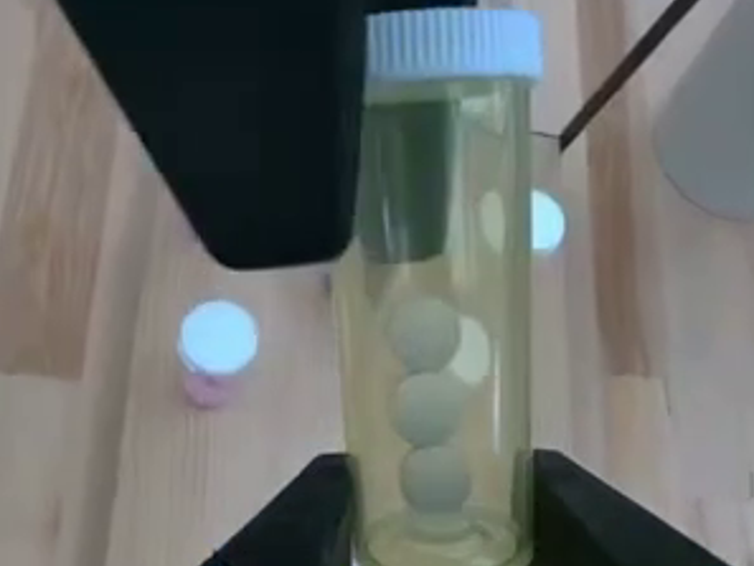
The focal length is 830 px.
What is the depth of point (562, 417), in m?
0.427
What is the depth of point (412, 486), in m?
0.095
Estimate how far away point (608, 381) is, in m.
0.443
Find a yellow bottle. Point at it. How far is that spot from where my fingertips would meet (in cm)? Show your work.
Where the fingertips would meet: pixel (436, 489), depth ~ 10.9 cm
Yellow bottle: pixel (435, 293), depth ~ 8.8 cm
Ahead = object depth - fingertip depth = 8.8 - 10.9 = -2.1 cm
Right of the fingertips ~ -0.2 cm
Down from the fingertips ~ -2.4 cm
Distance = sqrt(ahead**2 + right**2 + down**2) = sqrt((-2.1)**2 + (-0.2)**2 + (-2.4)**2) = 3.2 cm
